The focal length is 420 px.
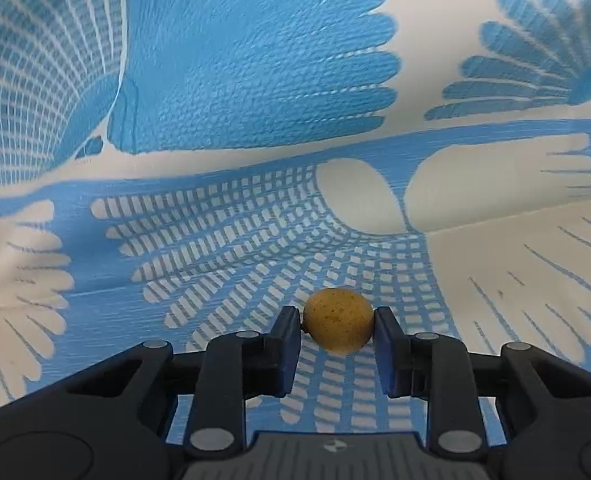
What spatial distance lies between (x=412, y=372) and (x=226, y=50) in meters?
0.138

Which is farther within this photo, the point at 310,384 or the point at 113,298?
the point at 113,298

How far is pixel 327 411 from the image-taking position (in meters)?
0.154

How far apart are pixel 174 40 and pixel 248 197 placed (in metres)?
0.077

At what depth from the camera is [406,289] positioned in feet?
0.577

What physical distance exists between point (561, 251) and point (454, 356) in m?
0.127

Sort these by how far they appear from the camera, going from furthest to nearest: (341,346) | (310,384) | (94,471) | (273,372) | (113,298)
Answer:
(113,298), (310,384), (341,346), (273,372), (94,471)

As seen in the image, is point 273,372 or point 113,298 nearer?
point 273,372

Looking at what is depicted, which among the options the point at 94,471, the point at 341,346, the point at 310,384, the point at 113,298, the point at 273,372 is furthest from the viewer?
the point at 113,298

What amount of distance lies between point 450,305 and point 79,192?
0.168 m

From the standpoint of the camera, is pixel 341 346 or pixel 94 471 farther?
pixel 341 346

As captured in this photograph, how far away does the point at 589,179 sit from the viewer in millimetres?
191

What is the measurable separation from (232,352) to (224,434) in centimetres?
3.0

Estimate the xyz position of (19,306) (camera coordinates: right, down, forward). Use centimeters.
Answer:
(-14.3, 3.6, 18.2)

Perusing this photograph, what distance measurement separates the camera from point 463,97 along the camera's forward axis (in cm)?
16.2

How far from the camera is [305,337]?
0.171m

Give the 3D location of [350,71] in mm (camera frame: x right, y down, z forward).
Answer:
(20, -64, 151)

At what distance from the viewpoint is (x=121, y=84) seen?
0.579 feet

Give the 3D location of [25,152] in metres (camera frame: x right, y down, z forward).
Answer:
(-0.148, -0.044, 0.191)

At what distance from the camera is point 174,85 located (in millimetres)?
167

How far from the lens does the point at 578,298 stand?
6.37 inches

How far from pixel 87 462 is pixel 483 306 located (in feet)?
0.527

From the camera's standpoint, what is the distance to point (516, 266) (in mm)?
174
